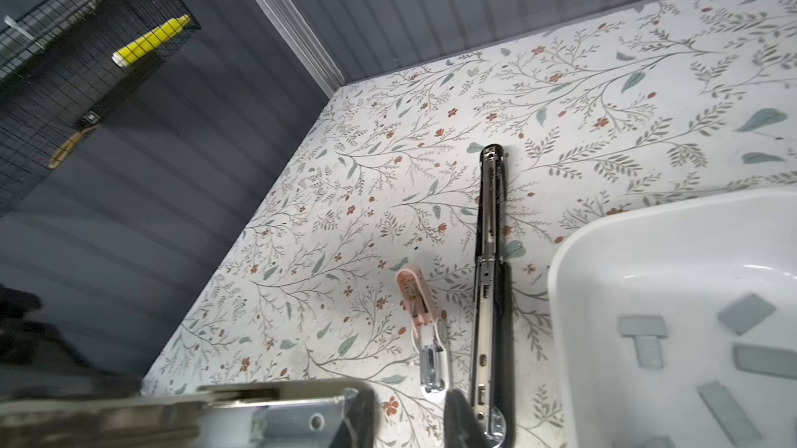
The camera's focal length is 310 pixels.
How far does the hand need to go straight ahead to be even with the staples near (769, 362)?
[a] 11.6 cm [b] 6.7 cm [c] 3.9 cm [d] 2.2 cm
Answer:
[b]
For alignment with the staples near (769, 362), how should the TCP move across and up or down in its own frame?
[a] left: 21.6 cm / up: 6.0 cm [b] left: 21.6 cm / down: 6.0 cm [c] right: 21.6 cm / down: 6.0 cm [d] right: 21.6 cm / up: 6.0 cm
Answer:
[c]
